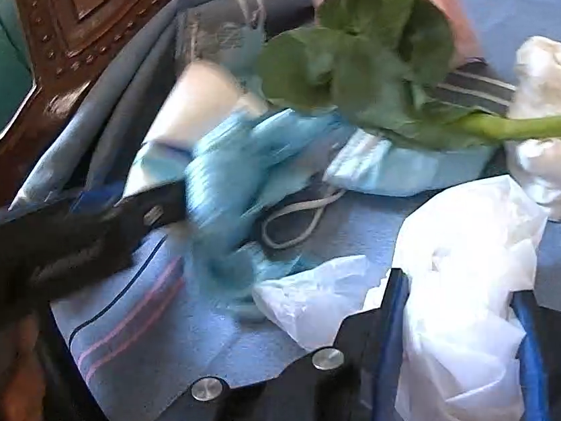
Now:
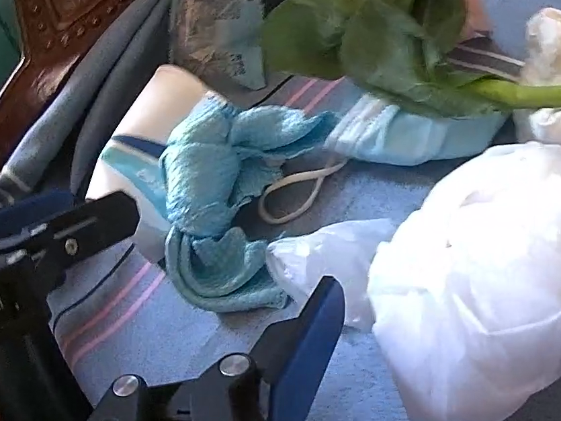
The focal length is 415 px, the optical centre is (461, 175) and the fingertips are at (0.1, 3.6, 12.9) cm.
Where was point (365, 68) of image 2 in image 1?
[355, 105]
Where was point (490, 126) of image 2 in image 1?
[478, 159]
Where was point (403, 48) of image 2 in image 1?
[391, 87]
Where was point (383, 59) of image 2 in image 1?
[373, 97]
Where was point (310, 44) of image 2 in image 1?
[302, 81]
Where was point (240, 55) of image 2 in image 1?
[244, 82]
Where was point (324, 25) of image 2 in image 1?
[315, 63]
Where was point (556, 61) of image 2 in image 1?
[544, 91]
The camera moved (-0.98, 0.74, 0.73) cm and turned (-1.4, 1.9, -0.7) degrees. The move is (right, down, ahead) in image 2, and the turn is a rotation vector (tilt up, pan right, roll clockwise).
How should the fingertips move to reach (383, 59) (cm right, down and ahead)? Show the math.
In image 1: (373, 97)
Lens distortion: small
Corrected for the turn = (373, 97) rotated by (1.4, -1.9, 0.7) degrees = (359, 85)
Disparity in y = 85 - 59 = 26 px
Pixels from centre = 85 - 175 = -90 px
Depth = (focal length × move down - pixels from centre × move ahead) / disparity = (415 × 0.74 - (-90) × 0.73) / 26 = (307.1 - (-65.7)) / 26 = 372.8 / 26 = 14.3 cm
Right of the camera ≈ -2.8 cm
Down from the camera ≈ -4.2 cm
Offset = (right, down, depth) - fingertips = (-2.8, -4.2, 14.3) - (0.1, 3.6, 12.9) = (-2.9, -7.8, 1.4) cm
Is that point where the fingertips would close? no
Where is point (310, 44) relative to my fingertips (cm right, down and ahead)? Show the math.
In image 1: (302, 81)
Lens distortion: too large to triangulate
Depth by eye ≈ 15.7 cm
Right of the camera ≈ -6.2 cm
Down from the camera ≈ -5.4 cm
Offset = (right, down, depth) - fingertips = (-6.2, -5.4, 15.7) - (0.1, 3.6, 12.9) = (-6.3, -9.0, 2.8) cm
Is that point where the fingertips would close? no
